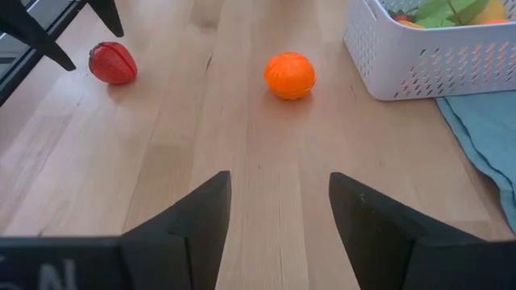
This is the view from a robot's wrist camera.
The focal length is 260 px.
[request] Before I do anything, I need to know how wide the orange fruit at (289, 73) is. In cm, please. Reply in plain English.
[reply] 4.8 centimetres
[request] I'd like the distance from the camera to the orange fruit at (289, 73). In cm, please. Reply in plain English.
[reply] Approximately 25.6 centimetres.
